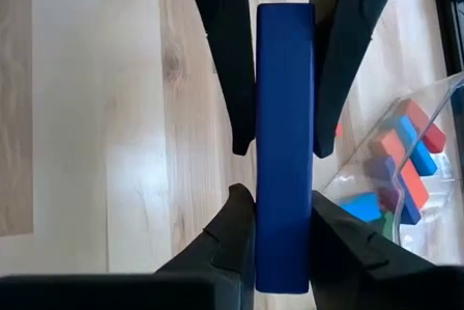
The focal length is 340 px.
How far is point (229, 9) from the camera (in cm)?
8.0
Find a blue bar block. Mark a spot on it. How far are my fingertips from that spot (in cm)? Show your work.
Where the fingertips would meet: pixel (283, 203), depth ~ 10.9 cm
Blue bar block: pixel (285, 20), depth ~ 8.5 cm
Ahead = object depth - fingertip depth = 8.5 - 10.9 = -2.4 cm
Right of the fingertips ~ -0.2 cm
Down from the fingertips ~ -5.0 cm
Total distance = sqrt(ahead**2 + right**2 + down**2) = sqrt((-2.4)**2 + (-0.2)**2 + (-5.0)**2) = 5.5 cm
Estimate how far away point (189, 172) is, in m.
0.264
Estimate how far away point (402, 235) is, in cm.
37.8
